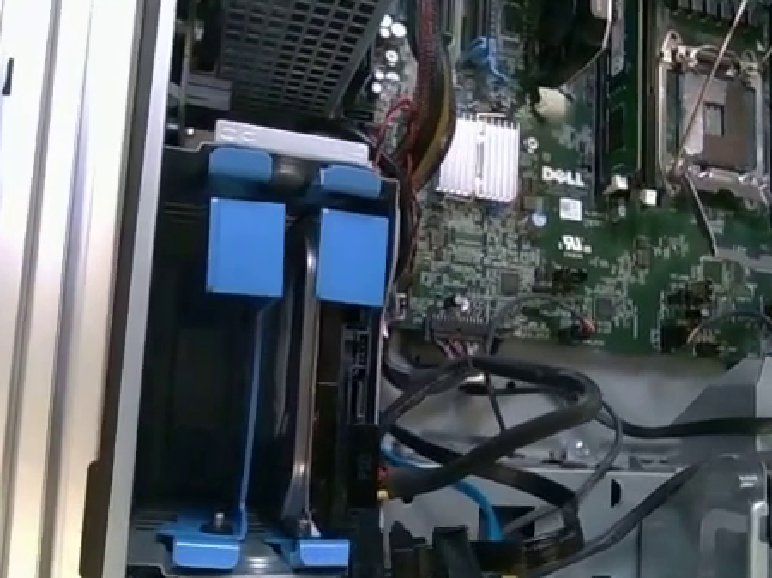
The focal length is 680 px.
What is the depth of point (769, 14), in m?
0.416
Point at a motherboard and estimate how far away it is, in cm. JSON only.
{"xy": [651, 211], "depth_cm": 38.1}
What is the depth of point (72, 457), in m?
0.318
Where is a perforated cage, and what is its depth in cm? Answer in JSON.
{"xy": [304, 7], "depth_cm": 21.4}
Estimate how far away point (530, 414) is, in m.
0.360
